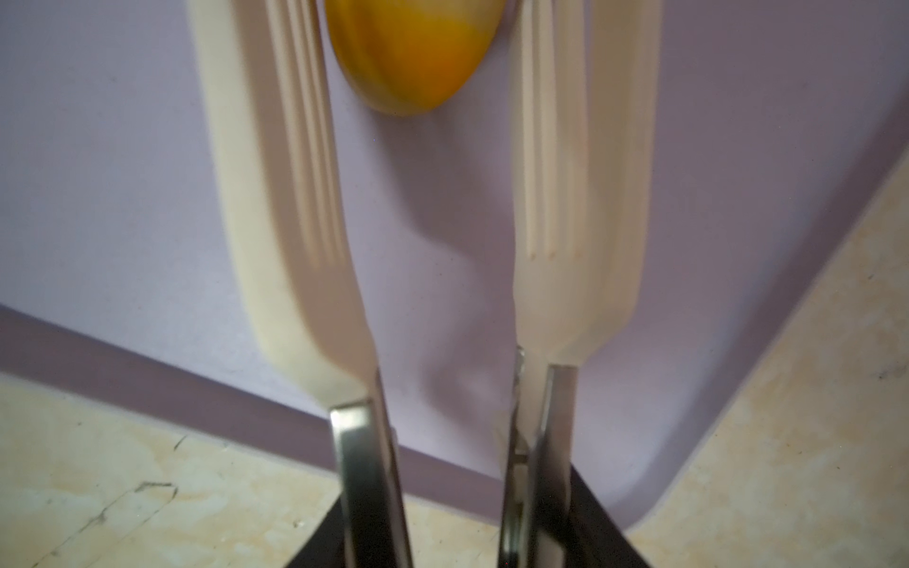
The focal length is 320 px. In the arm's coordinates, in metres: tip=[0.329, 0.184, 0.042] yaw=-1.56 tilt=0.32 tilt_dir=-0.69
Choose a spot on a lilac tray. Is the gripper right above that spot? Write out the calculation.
Lilac tray: pixel (784, 111)
Spot straight below the gripper: (441, 402)
Gap right in the picture ~ 0.125 m
Gap up in the picture ~ 0.100 m
Picture right, in the arm's axes = (cos(yaw), sin(yaw)) = (cos(-1.56), sin(-1.56)) = (0.011, -1.000)
Picture up, in the arm's axes = (-sin(yaw), cos(yaw)) = (1.000, 0.011)
Move = gap right * picture right + gap up * picture up = 0.125 * (0.011, -1.000) + 0.100 * (1.000, 0.011) = (0.101, -0.124) m
Goal = tip + move = (0.329, 0.184) + (0.101, -0.124) = (0.430, 0.060) m
Length of the move = sqrt(0.101**2 + (-0.124)**2) = 0.160 m
Lined up (within 0.02 m)? 0.160 >= 0.02, so no
